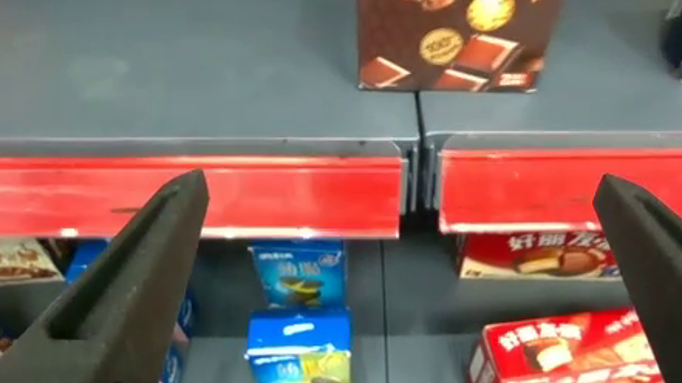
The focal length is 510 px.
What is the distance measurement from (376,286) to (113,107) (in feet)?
1.52

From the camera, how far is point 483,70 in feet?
0.81

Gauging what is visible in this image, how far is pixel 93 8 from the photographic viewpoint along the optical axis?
1.078 ft

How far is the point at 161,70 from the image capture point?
28.3 cm

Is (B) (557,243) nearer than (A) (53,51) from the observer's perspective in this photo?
No

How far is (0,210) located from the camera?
25.7 cm

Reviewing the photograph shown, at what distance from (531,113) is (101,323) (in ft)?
0.72

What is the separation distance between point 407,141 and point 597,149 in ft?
0.30

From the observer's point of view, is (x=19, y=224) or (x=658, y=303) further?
(x=19, y=224)

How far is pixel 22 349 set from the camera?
0.07m

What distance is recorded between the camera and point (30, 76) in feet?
0.93

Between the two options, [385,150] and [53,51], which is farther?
[53,51]

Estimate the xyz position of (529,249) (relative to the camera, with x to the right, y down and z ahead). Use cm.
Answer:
(23.7, 7.3, 61.9)

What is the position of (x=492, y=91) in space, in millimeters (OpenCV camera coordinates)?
(78, -51, 256)

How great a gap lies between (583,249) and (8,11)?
2.005ft

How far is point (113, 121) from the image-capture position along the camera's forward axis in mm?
256

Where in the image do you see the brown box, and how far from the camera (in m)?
(456,3), 0.220 m

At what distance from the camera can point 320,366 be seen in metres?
0.50
